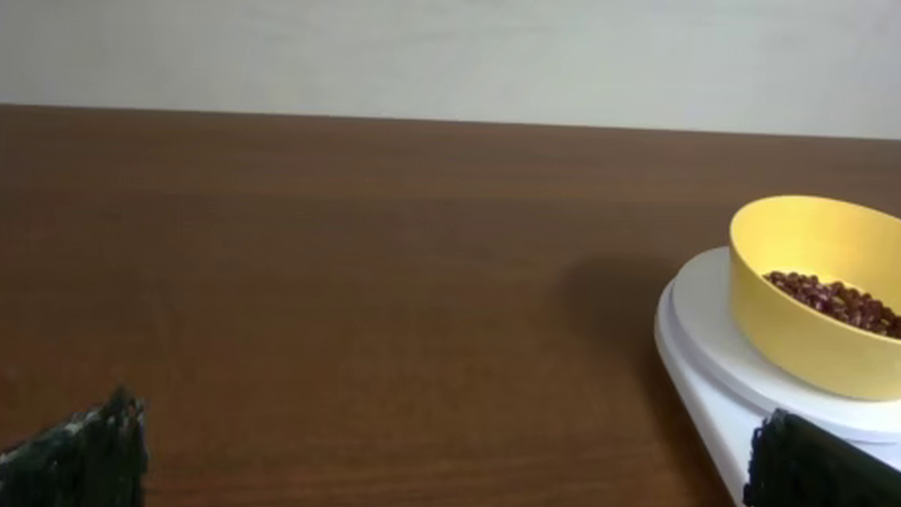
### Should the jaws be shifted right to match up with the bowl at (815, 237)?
Yes

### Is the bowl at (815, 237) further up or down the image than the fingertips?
Up.

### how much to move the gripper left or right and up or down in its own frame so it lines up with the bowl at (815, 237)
19.8cm right, then 10.1cm down.

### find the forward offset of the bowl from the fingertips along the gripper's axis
About 24.9cm.

